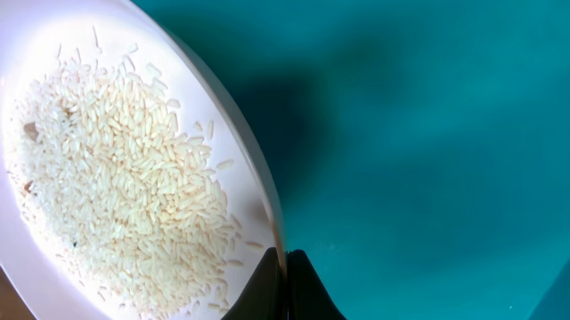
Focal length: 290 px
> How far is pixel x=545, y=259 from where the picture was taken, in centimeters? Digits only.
14.6
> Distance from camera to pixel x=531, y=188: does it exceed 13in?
No
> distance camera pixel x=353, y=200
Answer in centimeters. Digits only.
16.7
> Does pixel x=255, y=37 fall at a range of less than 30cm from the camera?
Yes
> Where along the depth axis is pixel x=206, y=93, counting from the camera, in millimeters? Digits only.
90
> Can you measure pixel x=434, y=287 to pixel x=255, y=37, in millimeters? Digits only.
175
